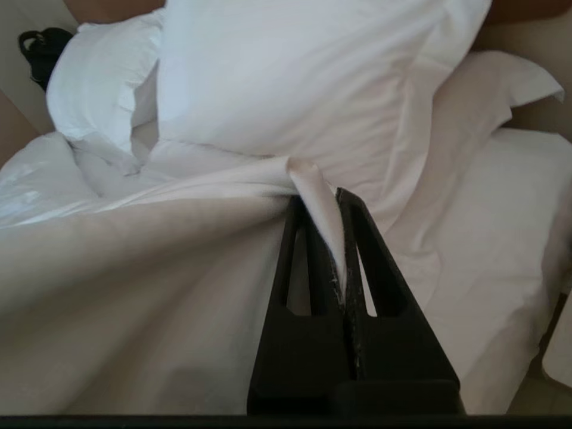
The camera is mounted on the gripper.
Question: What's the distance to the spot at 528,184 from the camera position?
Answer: Somewhere near 63.9 centimeters.

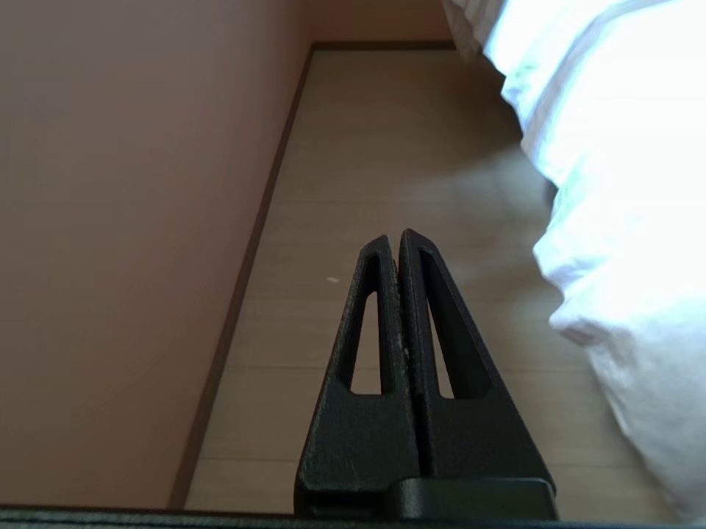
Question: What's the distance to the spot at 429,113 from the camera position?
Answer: Somewhere near 184.0 centimeters.

